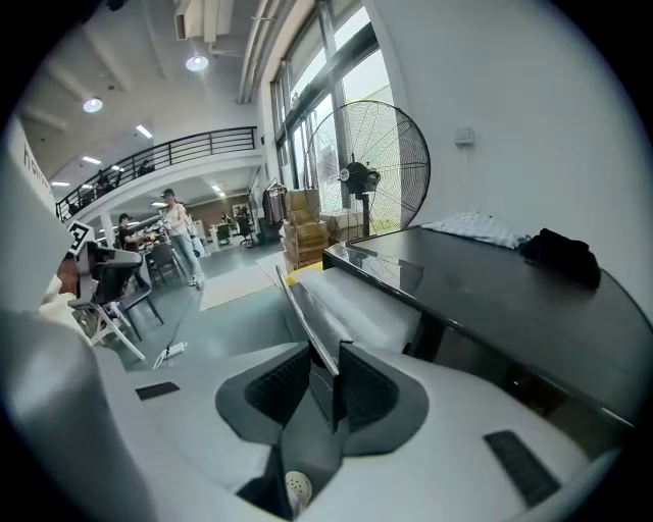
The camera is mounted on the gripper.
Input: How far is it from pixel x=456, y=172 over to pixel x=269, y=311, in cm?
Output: 177.8 centimeters
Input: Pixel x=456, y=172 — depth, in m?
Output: 0.554 meters
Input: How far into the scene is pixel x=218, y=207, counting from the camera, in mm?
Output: 4343 millimeters
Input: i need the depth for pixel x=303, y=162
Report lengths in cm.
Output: 246.5 centimeters
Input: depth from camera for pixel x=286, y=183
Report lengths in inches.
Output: 144.4 inches
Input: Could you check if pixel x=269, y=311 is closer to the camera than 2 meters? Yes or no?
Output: Yes
